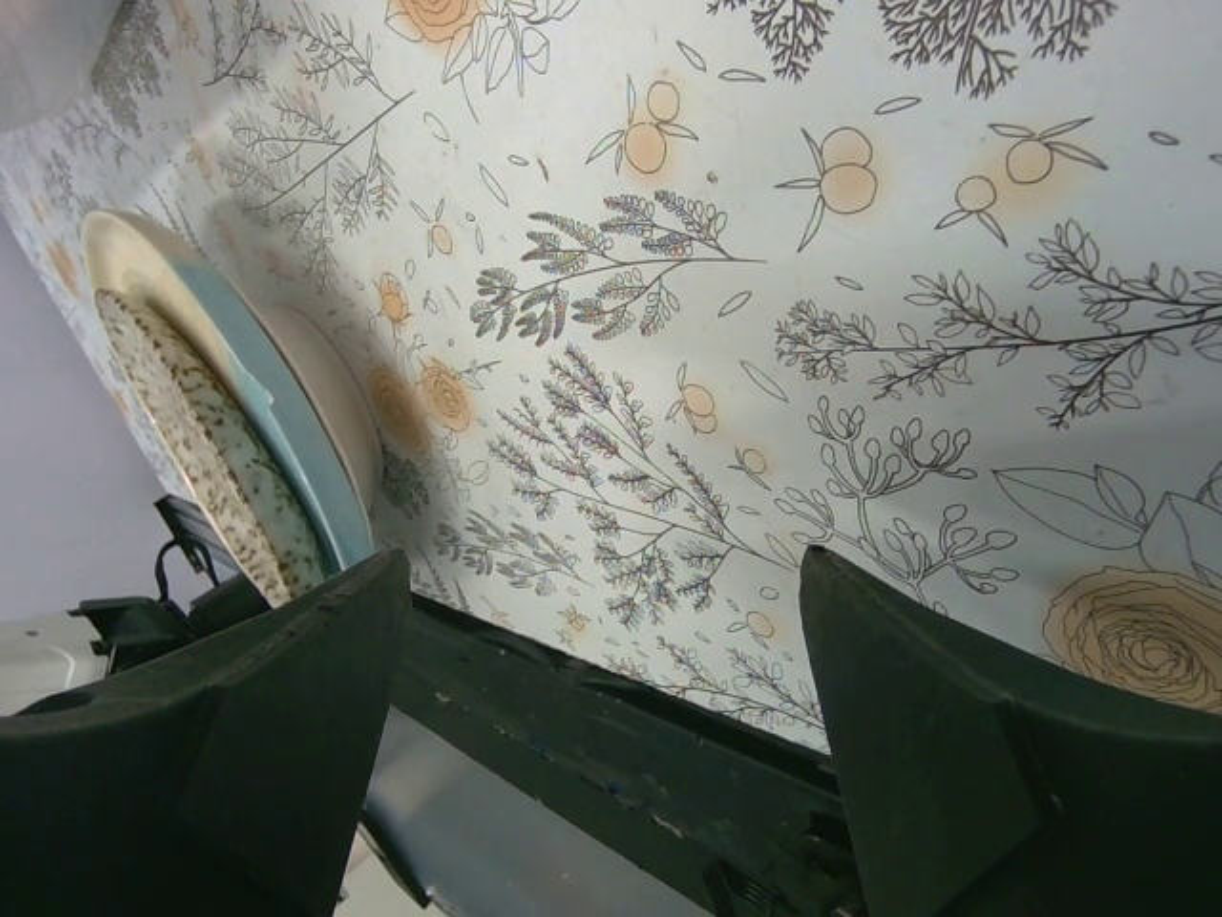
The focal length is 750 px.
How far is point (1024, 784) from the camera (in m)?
0.068
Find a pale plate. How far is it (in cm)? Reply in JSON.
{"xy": [142, 276], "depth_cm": 30.9}
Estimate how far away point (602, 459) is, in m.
0.226
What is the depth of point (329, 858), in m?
0.106
